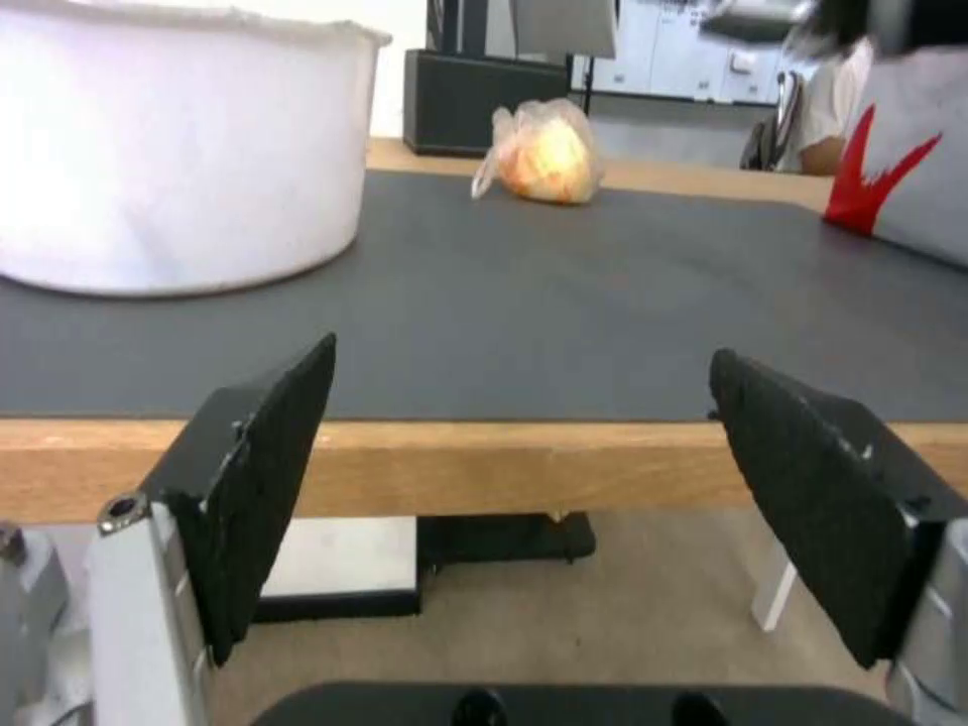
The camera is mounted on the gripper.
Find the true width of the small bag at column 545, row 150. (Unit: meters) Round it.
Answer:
That'd be about 0.10 meters.
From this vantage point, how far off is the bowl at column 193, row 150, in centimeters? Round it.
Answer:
Close to 21 centimeters.
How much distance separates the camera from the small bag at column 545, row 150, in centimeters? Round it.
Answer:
Looks like 45 centimeters.
